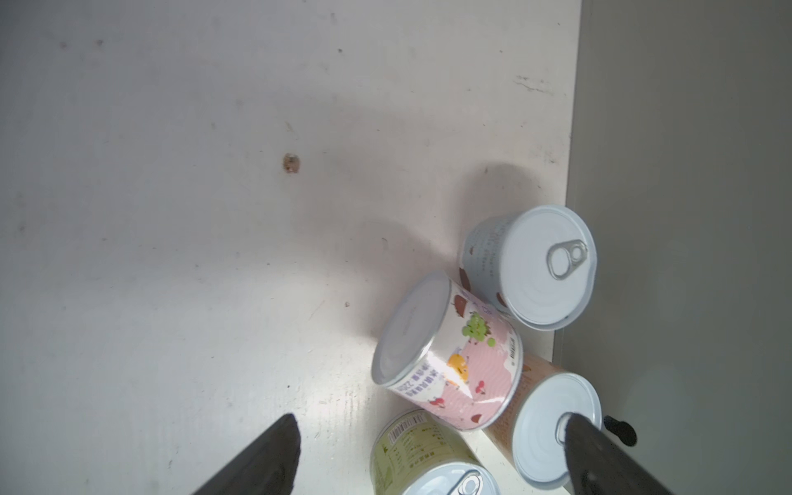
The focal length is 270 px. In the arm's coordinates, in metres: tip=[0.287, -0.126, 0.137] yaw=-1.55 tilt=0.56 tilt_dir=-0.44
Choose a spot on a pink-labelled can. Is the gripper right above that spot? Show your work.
Pink-labelled can: at (449, 349)
Spot straight below the gripper: (393, 372)
Offset right in the picture ≈ 0.030 m
Offset up in the picture ≈ 0.011 m
Picture right, in the arm's axes = (cos(yaw), sin(yaw)) = (cos(-1.55), sin(-1.55)) = (0.021, -1.000)
Picture up, in the arm's axes = (-sin(yaw), cos(yaw)) = (1.000, 0.021)
Move = offset right × picture right + offset up × picture up = 0.030 × (0.021, -1.000) + 0.011 × (1.000, 0.021) = (0.012, -0.030) m
Target = tip + move = (0.287, -0.126) + (0.012, -0.030) = (0.299, -0.156) m
Length of the move = √(0.012² + (-0.030)²) = 0.032 m
Lined up (within 0.02 m)? 0.032 ≥ 0.02, so no
